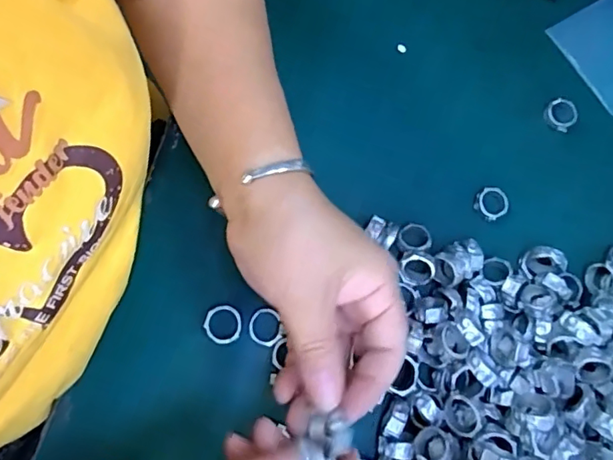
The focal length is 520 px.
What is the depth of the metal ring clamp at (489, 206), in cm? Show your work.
Edges: (473, 204), (510, 204)
True span ≈ 2.5 cm
Span in the image = 510 - 473 = 37 px
Distance from the camera = focal length × true span / span in the image = 520 × 2.5 / 37 = 35.1 cm
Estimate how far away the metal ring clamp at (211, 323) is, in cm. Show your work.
Edges: (202, 324), (243, 324)
True span ≈ 2.5 cm
Span in the image = 243 - 202 = 41 px
Distance from the camera = focal length × true span / span in the image = 520 × 2.5 / 41 = 31.7 cm
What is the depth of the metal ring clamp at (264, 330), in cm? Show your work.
Edges: (265, 307), (265, 347)
True span ≈ 2.4 cm
Span in the image = 347 - 307 = 40 px
Distance from the camera = focal length × true span / span in the image = 520 × 2.4 / 40 = 31.2 cm
